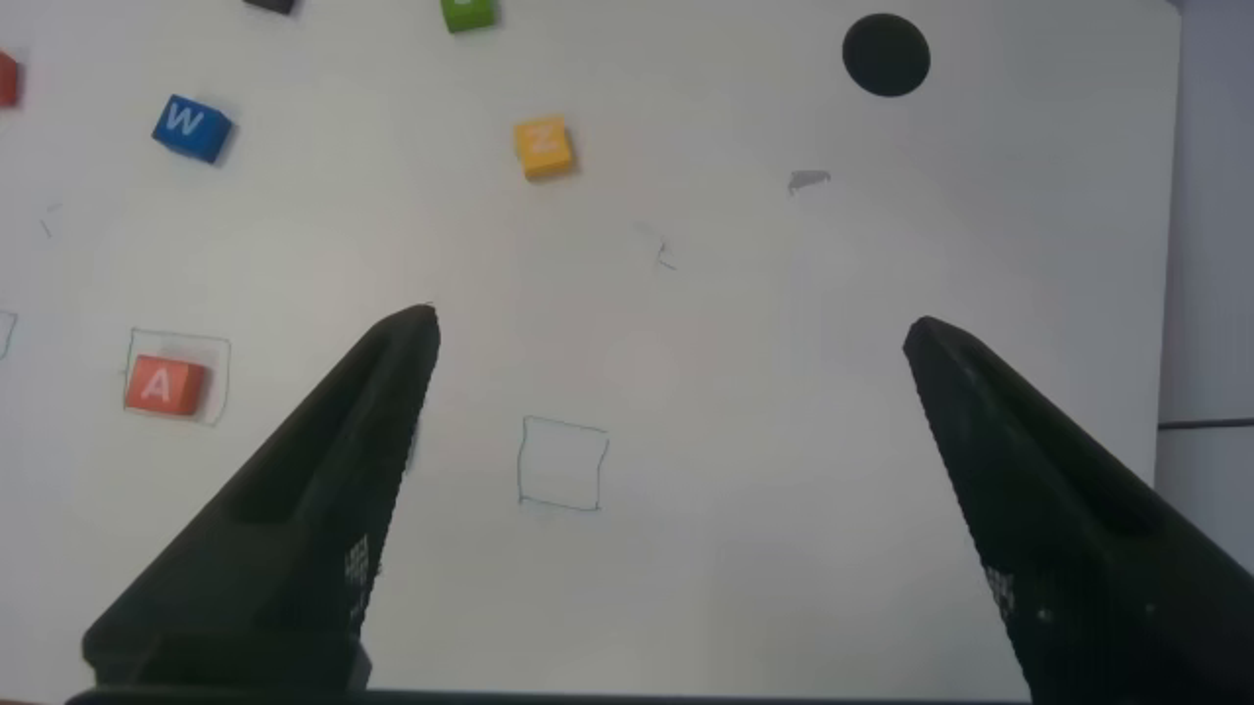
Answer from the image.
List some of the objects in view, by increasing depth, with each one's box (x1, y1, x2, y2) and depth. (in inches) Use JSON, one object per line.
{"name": "red letter block", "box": [125, 354, 206, 415], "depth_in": 13.7}
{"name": "blue letter block", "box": [153, 96, 233, 163], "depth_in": 14.4}
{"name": "yellow letter block", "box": [515, 116, 574, 180], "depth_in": 14.8}

